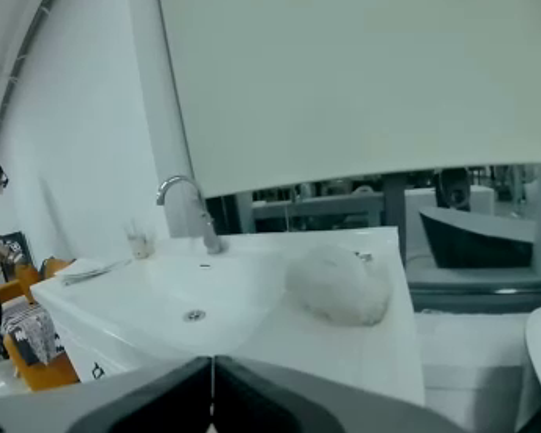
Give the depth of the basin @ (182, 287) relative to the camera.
Around 70.5 cm.

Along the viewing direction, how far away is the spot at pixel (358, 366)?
The camera is 22.3 cm from the spot at pixel (358, 366).

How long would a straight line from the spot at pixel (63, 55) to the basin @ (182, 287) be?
Looks like 157.4 cm.

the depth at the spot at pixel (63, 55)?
Somewhere near 94.9 cm.

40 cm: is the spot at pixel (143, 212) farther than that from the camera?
yes

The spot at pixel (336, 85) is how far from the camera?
About 71.5 cm from the camera.

